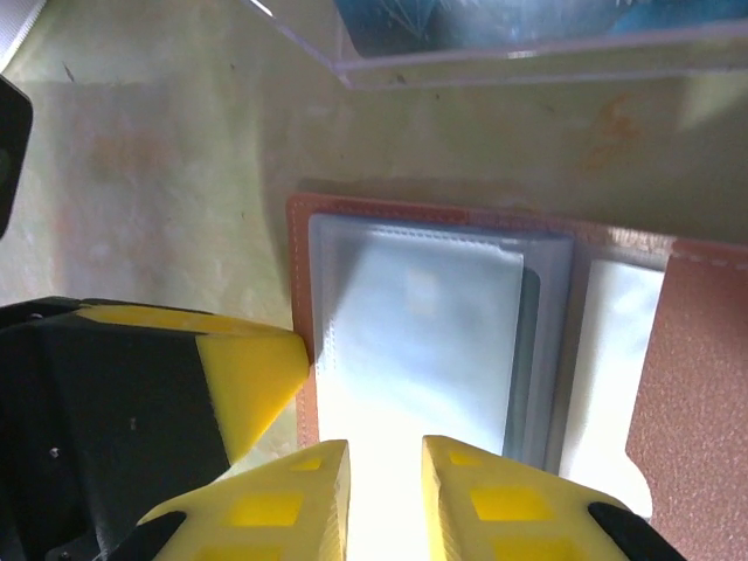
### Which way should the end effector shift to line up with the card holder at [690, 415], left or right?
Right, as far as I can tell.

